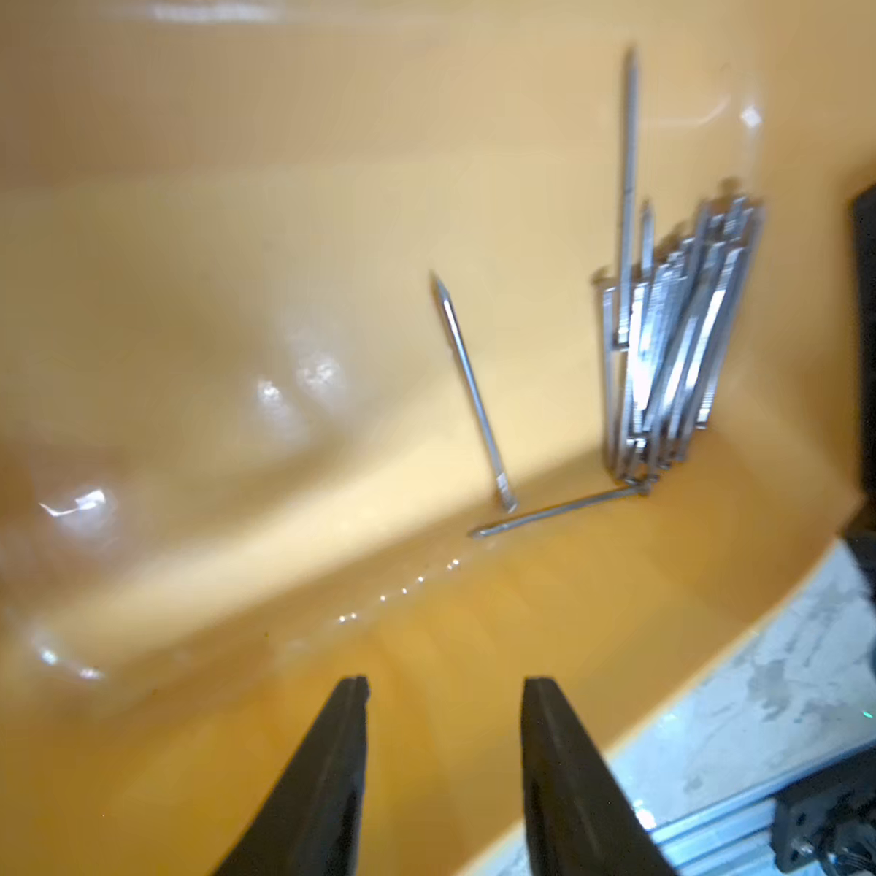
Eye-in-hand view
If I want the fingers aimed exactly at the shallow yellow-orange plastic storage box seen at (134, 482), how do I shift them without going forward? Left: 0.081 meters, up: 0.020 meters.
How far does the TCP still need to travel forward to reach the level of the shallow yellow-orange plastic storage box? 0.043 meters.
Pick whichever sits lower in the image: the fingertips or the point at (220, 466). The fingertips.
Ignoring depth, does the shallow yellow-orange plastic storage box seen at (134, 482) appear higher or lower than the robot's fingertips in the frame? Higher.
